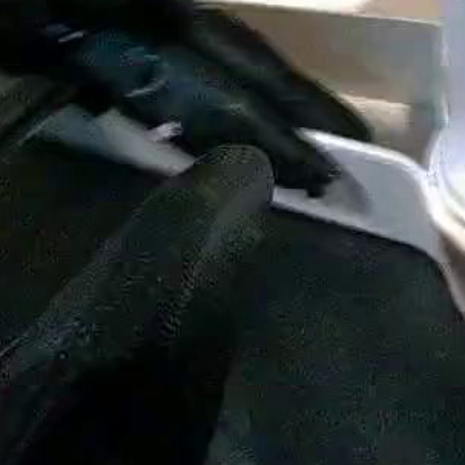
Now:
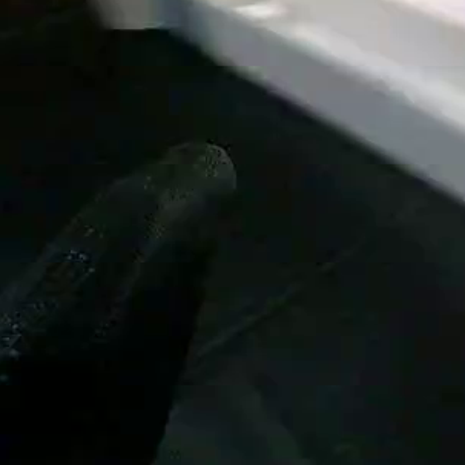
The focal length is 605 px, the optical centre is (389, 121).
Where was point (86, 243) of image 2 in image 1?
on the gripper
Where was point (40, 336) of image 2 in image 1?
on the gripper
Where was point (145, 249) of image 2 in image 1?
on the gripper
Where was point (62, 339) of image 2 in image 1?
on the gripper
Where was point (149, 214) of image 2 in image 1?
on the gripper
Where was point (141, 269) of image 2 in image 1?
on the gripper
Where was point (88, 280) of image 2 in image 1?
on the gripper
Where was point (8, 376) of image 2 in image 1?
on the gripper
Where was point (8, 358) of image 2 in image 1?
on the gripper
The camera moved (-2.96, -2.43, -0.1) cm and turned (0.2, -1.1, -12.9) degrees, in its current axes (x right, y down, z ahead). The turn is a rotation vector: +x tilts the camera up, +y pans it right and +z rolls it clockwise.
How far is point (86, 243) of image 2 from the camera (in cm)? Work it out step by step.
In image 1: it moves with the camera, so can't triangulate
Depth: about 7.2 cm
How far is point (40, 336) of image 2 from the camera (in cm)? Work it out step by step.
In image 1: it moves with the camera, so can't triangulate
Depth: about 6.2 cm
